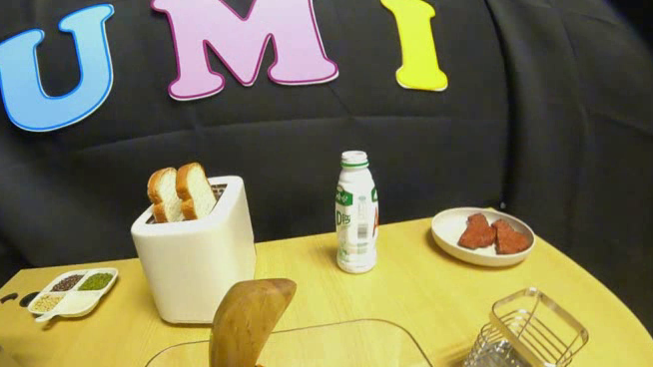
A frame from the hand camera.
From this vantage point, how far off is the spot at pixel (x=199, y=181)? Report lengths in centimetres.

39.0

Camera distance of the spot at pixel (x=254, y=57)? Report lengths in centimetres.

60.9

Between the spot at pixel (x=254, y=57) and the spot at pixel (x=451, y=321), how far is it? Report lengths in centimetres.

62.9

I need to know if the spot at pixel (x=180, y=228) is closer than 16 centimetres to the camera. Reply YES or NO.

NO.

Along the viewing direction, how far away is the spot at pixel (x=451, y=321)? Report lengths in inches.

14.3

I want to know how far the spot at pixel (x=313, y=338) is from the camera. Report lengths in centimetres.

34.7

